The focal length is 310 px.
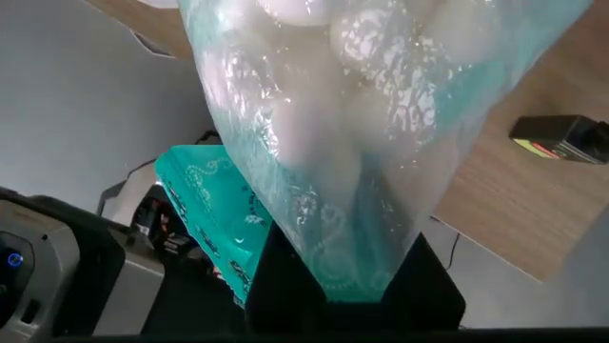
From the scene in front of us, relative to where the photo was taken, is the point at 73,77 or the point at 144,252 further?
the point at 73,77

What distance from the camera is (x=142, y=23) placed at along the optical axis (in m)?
0.437

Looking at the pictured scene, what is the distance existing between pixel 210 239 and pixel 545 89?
51.8cm

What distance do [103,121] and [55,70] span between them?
0.242 m

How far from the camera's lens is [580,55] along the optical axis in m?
0.428

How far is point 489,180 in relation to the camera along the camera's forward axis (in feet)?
1.470

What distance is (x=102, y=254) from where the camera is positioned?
369mm

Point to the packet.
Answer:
[343, 124]

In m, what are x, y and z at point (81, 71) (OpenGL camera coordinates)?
(-0.815, 0.363, -1.141)

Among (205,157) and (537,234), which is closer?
(205,157)

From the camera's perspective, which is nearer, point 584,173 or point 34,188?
point 584,173

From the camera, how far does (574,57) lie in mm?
428

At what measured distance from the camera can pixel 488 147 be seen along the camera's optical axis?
442 millimetres

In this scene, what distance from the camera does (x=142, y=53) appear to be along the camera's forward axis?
3.701 ft

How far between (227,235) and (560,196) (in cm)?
53.1

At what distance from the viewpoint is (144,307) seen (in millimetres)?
358

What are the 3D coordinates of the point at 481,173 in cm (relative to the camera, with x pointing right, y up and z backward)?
(25.6, -0.4, -44.7)

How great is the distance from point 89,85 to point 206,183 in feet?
4.398
